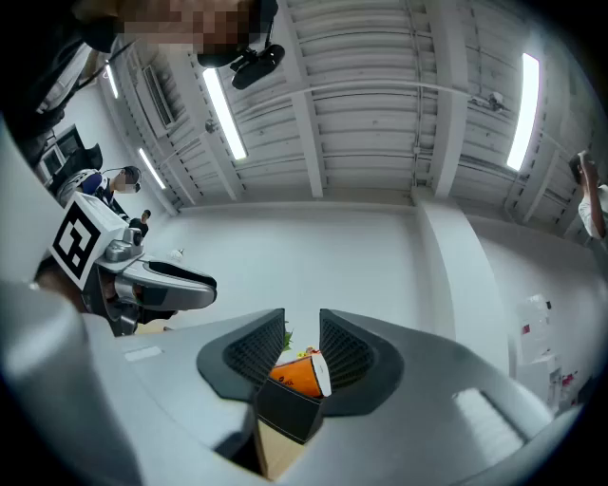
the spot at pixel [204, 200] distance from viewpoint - 2.9 metres
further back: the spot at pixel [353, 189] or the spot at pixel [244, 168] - The spot at pixel [244, 168]
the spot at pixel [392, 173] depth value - 1.5 metres
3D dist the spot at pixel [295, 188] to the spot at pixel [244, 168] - 1.0 metres
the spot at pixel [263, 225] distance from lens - 2.0 metres
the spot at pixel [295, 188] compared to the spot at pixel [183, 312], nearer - The spot at pixel [183, 312]
